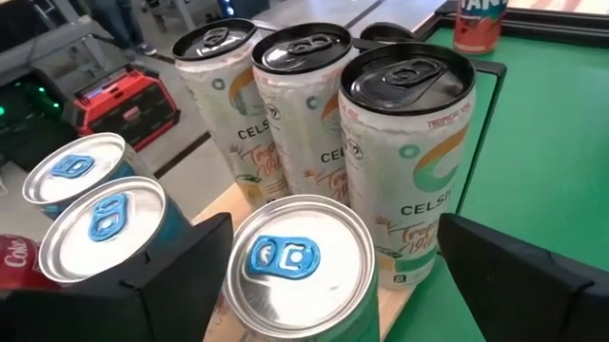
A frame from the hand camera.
### is the gripper right of the red Coca-Cola can at pixel <22, 275>
yes

### I need the approach-axis distance from the fingertips to the red Coca-Cola can at pixel <22, 275>.
2.0 cm

### Would the black-topped can at pixel <301, 56> remain out ahead of the end effector after it moves 11 cm forward?
no

